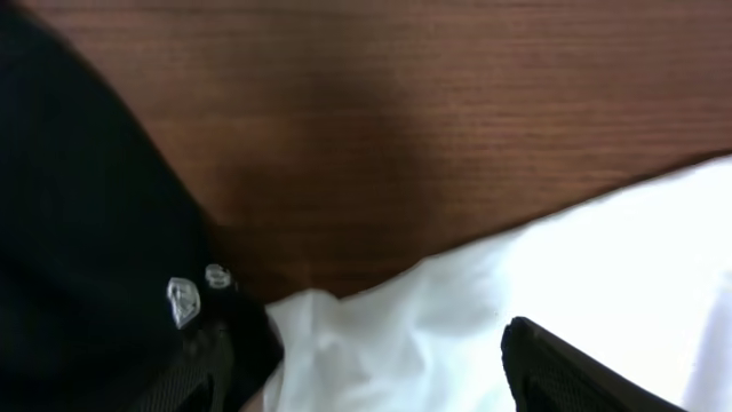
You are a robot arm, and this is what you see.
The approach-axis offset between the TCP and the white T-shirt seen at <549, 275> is 0.068 m.
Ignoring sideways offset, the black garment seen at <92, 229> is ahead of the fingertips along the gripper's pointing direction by 0.057 m.
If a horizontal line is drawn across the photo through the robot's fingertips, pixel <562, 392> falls below it.
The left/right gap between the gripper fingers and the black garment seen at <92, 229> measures 0.110 m left.
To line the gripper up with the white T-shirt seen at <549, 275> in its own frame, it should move 0.084 m right and 0.031 m down.
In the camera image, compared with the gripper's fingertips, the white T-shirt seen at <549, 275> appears higher.
